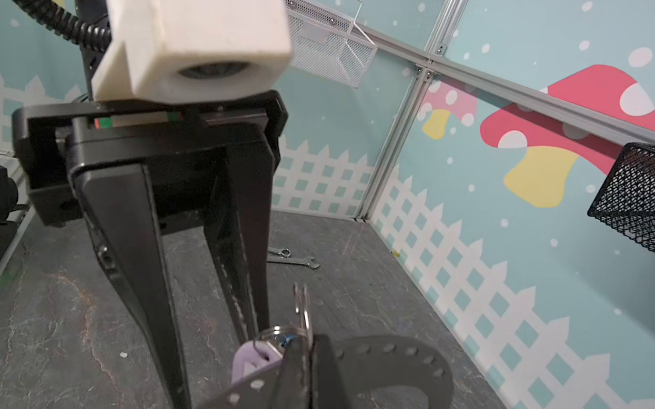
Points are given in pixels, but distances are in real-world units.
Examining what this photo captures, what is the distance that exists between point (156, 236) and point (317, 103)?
0.731m

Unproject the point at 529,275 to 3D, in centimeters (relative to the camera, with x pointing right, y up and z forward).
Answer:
(34.1, -10.9, 63.5)

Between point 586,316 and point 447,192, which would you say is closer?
point 586,316

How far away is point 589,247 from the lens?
0.562 meters

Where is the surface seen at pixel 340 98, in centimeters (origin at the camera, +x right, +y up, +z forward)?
(2.8, 24.2, 82.9)

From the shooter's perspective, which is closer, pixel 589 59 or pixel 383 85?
pixel 589 59

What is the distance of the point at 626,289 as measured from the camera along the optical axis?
0.522 meters

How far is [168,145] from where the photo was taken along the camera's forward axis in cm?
13.1

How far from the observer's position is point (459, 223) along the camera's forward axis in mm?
766

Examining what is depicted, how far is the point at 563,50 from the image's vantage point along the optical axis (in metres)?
0.610

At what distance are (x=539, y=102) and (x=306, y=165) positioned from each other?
1.668ft

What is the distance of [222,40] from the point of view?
0.217 feet

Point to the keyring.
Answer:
[254, 360]

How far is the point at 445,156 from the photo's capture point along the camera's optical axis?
81.1cm

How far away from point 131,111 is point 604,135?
24.29 inches

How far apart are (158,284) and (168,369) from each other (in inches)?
1.03

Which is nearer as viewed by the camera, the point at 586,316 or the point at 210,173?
the point at 210,173

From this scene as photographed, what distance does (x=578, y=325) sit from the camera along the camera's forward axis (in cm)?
56.8
